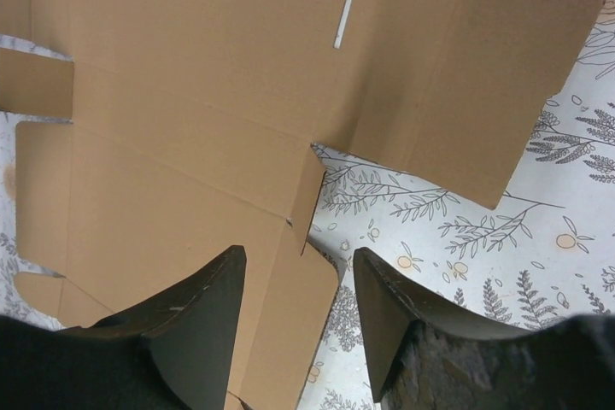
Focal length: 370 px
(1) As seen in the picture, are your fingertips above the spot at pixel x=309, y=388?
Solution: Yes.
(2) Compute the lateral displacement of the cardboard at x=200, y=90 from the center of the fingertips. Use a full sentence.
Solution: Laterally, the cardboard at x=200, y=90 lies away from the gripper tips by 7.7 centimeters to the left.
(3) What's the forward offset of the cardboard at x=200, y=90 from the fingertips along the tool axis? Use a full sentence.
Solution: For the fingertips to be even with the cardboard at x=200, y=90, the arm must advance 17.1 centimeters.
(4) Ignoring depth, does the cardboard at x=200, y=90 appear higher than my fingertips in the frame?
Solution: Yes.
